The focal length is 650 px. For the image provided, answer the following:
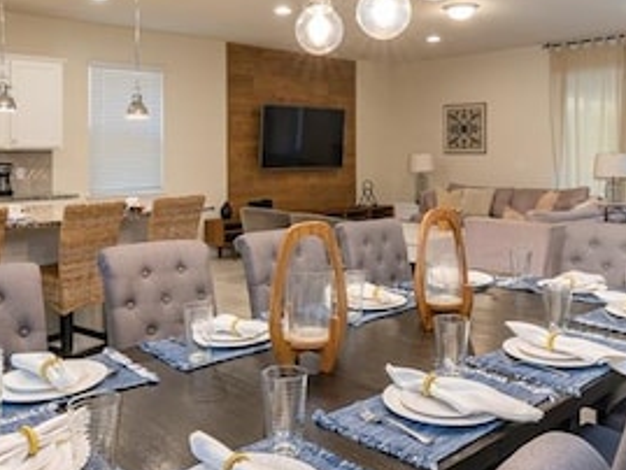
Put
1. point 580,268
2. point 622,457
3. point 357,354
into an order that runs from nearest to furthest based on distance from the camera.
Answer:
point 622,457 < point 357,354 < point 580,268

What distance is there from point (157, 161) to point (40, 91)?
166 centimetres

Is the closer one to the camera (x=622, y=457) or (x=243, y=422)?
(x=622, y=457)

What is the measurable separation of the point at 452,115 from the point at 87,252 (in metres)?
6.72

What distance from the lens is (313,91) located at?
8.96 meters

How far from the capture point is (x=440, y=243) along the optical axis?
2.09m

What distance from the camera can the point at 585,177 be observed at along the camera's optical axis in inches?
315

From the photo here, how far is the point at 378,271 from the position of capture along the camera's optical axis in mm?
3064

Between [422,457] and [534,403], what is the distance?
39cm

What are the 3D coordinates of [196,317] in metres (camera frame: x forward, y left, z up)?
(1.87, 0.32, -0.22)

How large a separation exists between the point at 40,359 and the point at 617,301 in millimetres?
1879

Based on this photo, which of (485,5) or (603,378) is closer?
(603,378)

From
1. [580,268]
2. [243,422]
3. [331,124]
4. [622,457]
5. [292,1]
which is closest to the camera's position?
[622,457]

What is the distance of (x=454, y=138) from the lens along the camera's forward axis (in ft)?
30.7

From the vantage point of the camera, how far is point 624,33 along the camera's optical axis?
23.9 feet

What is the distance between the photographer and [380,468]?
1.25 meters

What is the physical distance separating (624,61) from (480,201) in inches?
95.4

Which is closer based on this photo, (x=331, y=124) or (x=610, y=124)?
(x=610, y=124)

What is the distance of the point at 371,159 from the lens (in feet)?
32.7

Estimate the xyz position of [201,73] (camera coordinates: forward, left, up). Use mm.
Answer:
(7777, 1346, 1985)

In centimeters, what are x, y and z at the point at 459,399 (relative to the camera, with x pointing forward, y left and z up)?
(145, -32, -35)

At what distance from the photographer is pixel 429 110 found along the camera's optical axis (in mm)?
9675

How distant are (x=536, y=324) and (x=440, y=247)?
0.41 meters
